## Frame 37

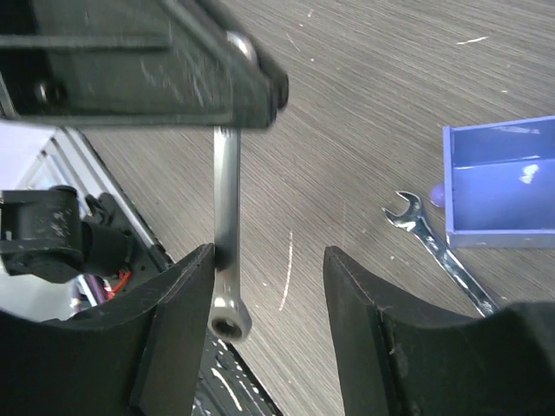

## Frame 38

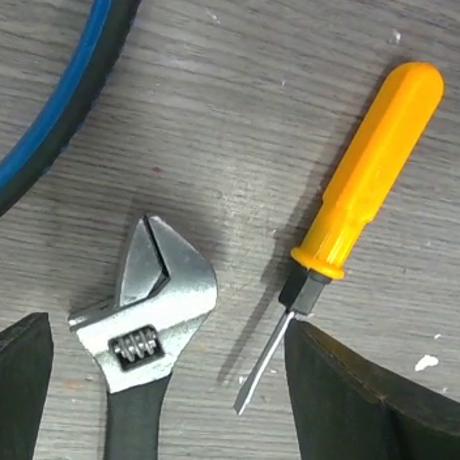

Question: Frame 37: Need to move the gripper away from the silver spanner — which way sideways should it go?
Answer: Left

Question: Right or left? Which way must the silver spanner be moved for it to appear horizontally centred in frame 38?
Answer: Right

